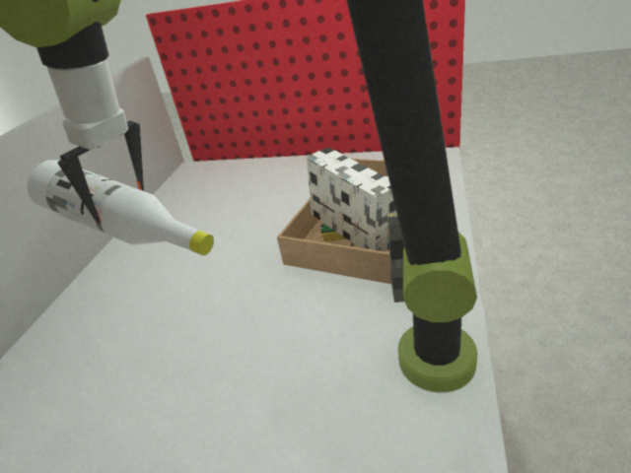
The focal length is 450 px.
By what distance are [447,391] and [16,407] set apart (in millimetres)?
725

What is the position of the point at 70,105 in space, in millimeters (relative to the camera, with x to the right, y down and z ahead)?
(-280, -149, 517)

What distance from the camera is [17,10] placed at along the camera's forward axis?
1.434ft

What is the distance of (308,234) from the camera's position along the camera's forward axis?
3.551ft

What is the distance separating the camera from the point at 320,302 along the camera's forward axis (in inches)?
34.91

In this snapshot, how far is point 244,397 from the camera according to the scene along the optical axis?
730 mm

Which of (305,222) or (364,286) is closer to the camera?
(364,286)

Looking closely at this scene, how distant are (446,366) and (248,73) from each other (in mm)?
1119

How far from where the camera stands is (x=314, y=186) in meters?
0.974

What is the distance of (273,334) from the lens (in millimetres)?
834

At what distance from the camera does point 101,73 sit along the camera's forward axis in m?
0.512

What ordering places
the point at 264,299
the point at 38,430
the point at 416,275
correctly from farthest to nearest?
the point at 264,299
the point at 38,430
the point at 416,275

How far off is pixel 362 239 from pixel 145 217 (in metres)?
0.451

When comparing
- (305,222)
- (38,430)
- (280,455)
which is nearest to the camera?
(280,455)

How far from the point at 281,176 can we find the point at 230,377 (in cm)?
72.7

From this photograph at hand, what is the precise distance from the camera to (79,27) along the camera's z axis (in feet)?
1.510

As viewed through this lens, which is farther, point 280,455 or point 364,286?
point 364,286

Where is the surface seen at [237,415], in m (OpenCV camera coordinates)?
(-0.122, 0.279, 0.705)

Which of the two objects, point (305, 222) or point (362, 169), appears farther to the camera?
point (305, 222)

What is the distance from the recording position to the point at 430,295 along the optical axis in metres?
0.585

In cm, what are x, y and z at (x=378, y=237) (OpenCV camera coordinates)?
(12.2, 0.3, 88.4)

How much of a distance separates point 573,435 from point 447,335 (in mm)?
1209

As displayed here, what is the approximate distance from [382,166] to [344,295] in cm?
43.7
